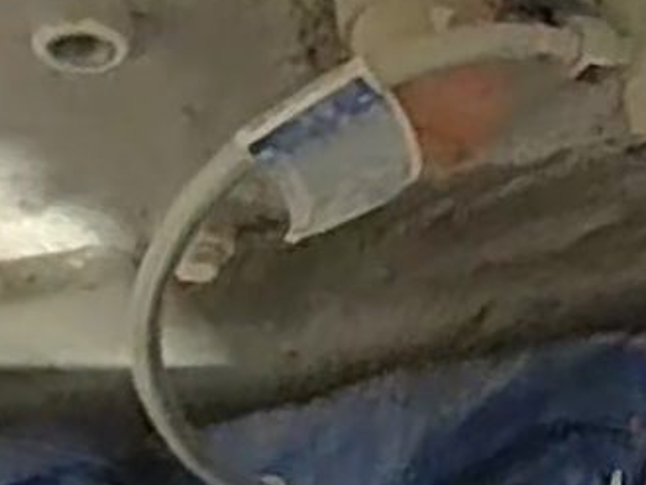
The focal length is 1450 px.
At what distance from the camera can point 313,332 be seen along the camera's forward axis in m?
0.869

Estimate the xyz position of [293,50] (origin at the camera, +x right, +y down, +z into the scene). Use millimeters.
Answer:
(-12, -80, 604)

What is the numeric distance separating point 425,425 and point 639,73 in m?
0.377

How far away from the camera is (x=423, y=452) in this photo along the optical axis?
0.859 m

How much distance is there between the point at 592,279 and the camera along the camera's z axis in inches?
32.64

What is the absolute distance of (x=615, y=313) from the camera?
842mm

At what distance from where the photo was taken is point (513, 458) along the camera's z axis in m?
0.889

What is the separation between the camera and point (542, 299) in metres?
0.842

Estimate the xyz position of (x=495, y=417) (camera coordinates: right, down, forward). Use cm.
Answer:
(10.3, 10.4, 86.5)

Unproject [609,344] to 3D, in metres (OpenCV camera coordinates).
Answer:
(0.170, 0.061, 0.853)

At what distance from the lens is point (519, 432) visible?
87.4 cm

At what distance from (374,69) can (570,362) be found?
1.313 ft

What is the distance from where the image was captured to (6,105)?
62.8cm

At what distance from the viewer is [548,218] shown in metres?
0.776
